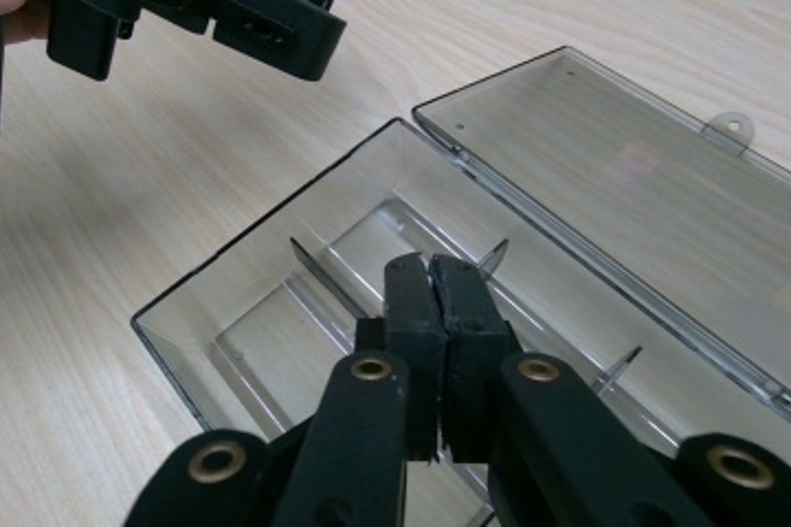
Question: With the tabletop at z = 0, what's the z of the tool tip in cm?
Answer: Roughly 8.3 centimetres.

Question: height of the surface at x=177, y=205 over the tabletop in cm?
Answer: Roughly 0.0 centimetres.

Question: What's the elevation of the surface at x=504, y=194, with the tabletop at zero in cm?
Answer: Roughly 4.5 centimetres.

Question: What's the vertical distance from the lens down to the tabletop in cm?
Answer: Roughly 18.7 centimetres.

